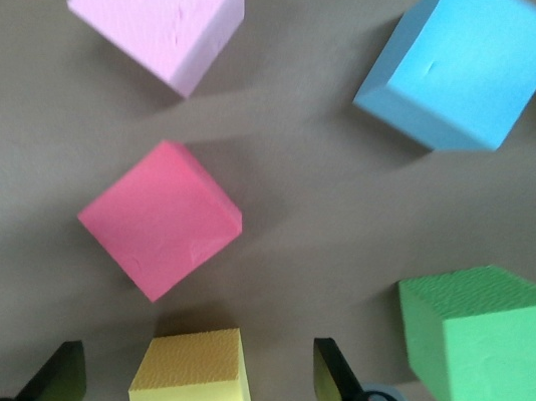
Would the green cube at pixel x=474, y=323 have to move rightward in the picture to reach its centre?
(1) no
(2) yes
1
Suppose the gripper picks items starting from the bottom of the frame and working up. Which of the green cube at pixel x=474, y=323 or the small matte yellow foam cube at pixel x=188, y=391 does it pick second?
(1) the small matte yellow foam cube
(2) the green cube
2
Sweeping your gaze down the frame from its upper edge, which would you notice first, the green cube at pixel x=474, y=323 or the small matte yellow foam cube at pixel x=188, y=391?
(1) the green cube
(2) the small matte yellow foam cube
1
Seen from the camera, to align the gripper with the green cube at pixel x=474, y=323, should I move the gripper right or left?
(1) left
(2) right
2
